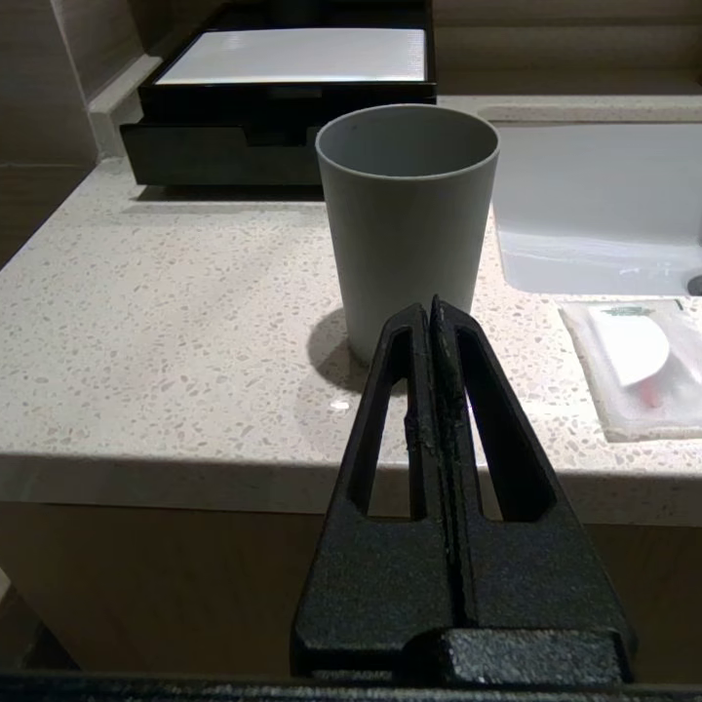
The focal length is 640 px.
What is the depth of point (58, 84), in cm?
47.6
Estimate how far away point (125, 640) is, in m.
0.458
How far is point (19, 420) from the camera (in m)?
0.301
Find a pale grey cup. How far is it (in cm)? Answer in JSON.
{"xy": [408, 219], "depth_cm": 24.3}
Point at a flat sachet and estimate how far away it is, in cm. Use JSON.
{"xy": [654, 366], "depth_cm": 30.2}
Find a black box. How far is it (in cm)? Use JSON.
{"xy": [290, 89], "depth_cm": 44.7}
